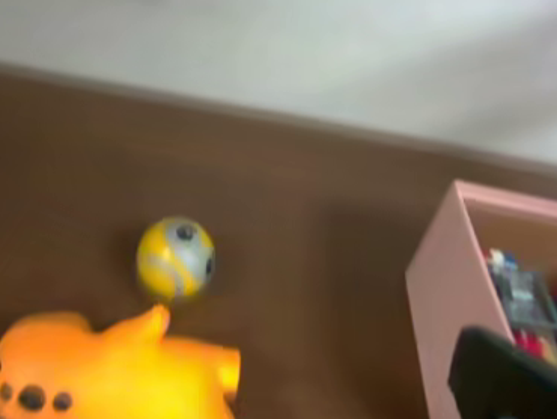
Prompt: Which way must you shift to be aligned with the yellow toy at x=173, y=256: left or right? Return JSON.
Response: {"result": "left"}

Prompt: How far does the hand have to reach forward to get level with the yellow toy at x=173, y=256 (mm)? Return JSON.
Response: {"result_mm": 211}

